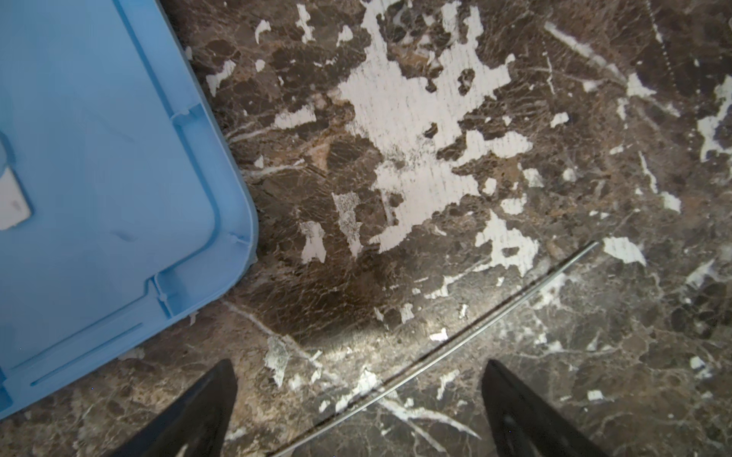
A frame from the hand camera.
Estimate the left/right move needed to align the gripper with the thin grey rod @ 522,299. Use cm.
9.8 to the right
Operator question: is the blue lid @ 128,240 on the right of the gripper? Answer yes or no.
No.
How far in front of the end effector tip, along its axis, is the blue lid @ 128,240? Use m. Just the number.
0.065
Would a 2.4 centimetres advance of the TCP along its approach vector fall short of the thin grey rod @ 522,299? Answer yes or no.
Yes.
